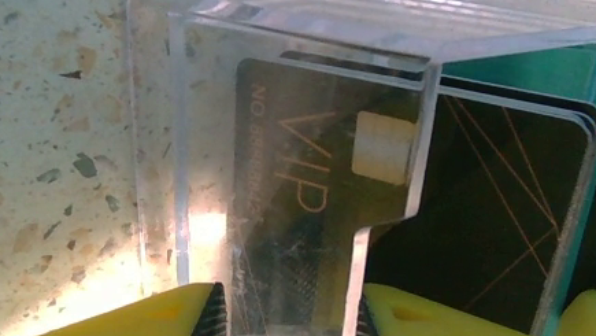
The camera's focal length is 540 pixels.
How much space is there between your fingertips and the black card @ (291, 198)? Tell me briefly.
roughly 0.020 m
